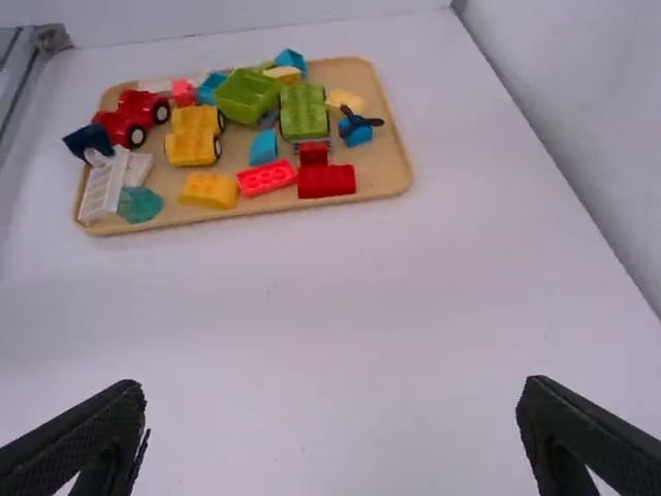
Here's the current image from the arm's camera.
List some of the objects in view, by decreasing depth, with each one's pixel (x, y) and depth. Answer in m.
blue toy block: [287, 57], 0.553 m
yellow toy block: [289, 75], 0.535 m
blue toy block: [205, 94], 0.530 m
yellow toy block: [338, 97], 0.522 m
red toy block: [183, 90], 0.519 m
green toy car: [246, 95], 0.511 m
red toy car: [136, 113], 0.503 m
green toy car: [304, 115], 0.499 m
yellow toy block: [205, 117], 0.495 m
blue toy block: [359, 135], 0.493 m
wooden tray: [382, 165], 0.482 m
yellow toy car: [194, 138], 0.477 m
yellow toy block: [190, 147], 0.471 m
red toy block: [279, 174], 0.464 m
blue toy block: [263, 149], 0.459 m
red toy block: [311, 153], 0.458 m
red toy block: [315, 181], 0.444 m
blue toy block: [95, 136], 0.441 m
yellow toy block: [214, 190], 0.436 m
teal plastic toy piece: [136, 205], 0.435 m

